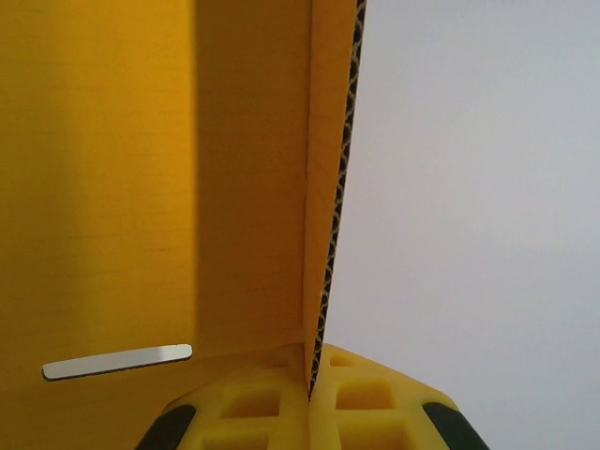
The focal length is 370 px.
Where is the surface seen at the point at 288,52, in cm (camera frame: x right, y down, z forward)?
(-0.3, -4.1, 8.7)

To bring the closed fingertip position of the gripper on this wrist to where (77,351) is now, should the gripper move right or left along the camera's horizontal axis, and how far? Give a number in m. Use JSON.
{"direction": "left", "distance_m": 0.061}

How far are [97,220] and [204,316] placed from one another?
0.037 metres

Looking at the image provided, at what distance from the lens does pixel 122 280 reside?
0.092 m

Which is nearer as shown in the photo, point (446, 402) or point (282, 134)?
point (446, 402)

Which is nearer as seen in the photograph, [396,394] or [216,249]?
[396,394]

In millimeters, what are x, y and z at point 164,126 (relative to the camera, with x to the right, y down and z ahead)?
(-31, -22, 83)

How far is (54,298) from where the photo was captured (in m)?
0.090

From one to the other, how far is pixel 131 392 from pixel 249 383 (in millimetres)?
50

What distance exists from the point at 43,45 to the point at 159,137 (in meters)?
0.028

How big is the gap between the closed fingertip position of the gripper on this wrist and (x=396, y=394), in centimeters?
3.1

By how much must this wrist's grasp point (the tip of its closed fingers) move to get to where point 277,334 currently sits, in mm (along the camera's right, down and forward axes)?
(-8, -3, 14)

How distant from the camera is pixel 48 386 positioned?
0.315 ft

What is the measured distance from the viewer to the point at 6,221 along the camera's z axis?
82 millimetres

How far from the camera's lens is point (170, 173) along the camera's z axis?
0.086m

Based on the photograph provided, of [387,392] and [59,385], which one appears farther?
[59,385]

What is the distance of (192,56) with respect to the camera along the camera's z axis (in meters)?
0.082

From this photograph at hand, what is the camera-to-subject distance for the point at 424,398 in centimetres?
6.5

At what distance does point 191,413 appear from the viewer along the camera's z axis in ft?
0.204

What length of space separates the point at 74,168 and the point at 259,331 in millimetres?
63

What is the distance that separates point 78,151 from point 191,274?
1.53 inches

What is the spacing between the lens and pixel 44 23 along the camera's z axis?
0.242 feet

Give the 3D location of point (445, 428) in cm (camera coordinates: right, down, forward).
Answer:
(2.3, 3.2, 5.7)

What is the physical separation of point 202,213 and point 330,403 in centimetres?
5.3
